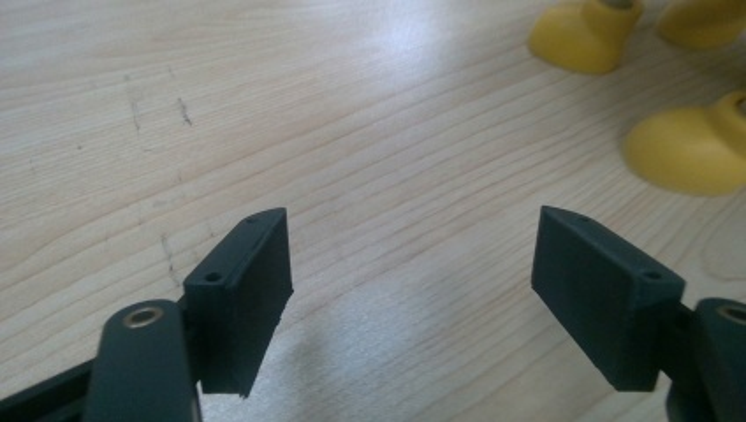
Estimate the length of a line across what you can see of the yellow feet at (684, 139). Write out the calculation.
Physical span ≈ 3.3 cm
Endpoints: (684, 109), (684, 192)
Span in pixels = 192 - 109 = 83 px
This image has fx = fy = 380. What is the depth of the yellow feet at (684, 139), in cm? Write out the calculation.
Distance = focal length × physical span / span in pixels = 380 × 3.3 / 83 = 15.1 cm
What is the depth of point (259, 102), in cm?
18.0
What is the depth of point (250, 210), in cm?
14.8
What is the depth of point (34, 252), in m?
0.14
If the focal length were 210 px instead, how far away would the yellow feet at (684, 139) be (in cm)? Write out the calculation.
Distance = focal length × physical span / span in pixels = 210 × 3.3 / 83 = 8.3 cm
